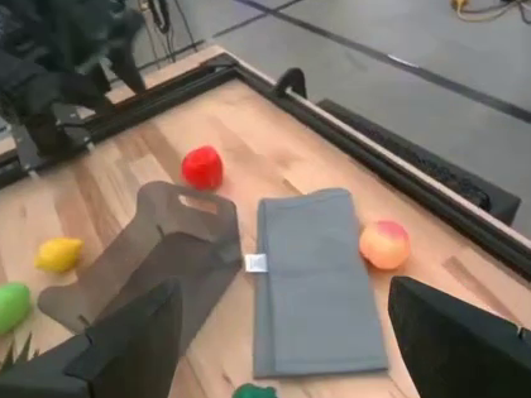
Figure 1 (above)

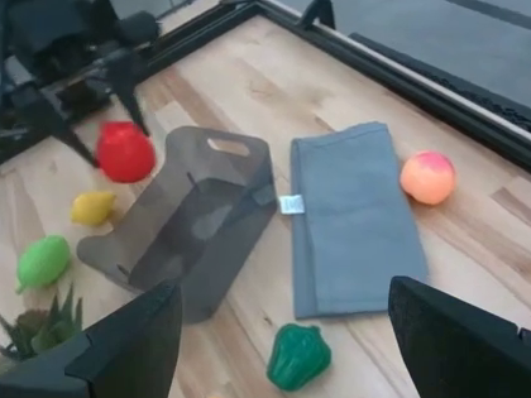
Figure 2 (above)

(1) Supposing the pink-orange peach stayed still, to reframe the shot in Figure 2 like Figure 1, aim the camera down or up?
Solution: Up.
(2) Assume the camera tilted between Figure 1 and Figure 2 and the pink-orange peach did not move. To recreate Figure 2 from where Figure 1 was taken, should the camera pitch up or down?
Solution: Down.
